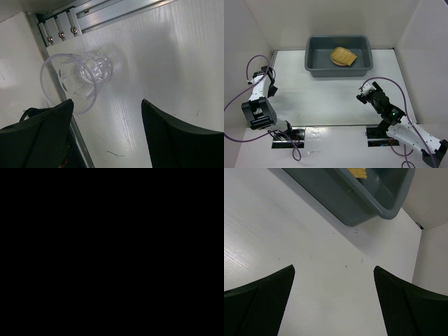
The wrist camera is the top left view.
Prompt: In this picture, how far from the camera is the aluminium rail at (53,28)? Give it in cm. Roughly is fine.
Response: 27cm

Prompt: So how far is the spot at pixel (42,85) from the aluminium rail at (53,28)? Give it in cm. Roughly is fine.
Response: 12cm

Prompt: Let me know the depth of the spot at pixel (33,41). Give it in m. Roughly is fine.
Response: 0.26m

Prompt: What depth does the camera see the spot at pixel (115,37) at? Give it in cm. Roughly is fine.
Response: 22cm

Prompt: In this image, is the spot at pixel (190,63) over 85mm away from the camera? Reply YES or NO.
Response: YES

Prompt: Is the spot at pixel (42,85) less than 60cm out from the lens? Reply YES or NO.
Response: YES

